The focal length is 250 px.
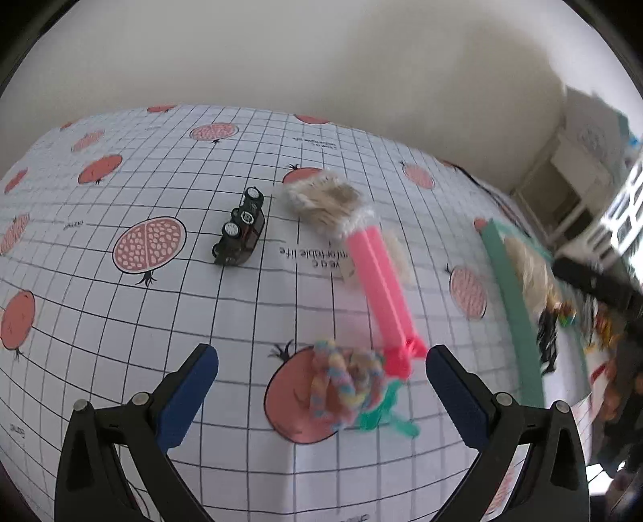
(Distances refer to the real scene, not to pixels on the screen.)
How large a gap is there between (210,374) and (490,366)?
24.8 cm

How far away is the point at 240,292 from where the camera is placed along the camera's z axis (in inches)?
6.86

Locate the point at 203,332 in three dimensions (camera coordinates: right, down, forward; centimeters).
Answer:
(-7.9, 3.8, 15.1)

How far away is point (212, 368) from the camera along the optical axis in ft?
0.315

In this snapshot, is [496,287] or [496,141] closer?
[496,287]

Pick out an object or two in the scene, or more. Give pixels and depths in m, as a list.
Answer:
- pink comb (382,276): 0.156 m

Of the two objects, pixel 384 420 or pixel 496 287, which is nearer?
pixel 384 420

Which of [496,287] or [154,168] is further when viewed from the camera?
[496,287]

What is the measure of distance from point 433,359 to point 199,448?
14.1 centimetres

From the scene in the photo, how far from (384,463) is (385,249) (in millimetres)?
151

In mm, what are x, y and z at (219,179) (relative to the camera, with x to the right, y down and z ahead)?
(-108, -104, 234)

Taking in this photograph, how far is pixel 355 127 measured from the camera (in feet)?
1.532

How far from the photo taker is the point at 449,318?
8.40 inches

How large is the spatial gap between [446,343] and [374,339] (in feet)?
0.244

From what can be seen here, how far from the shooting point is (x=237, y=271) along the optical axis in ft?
0.601

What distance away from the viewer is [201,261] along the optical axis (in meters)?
0.179

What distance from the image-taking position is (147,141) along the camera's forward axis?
0.815ft

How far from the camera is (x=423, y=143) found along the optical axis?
1.608 feet
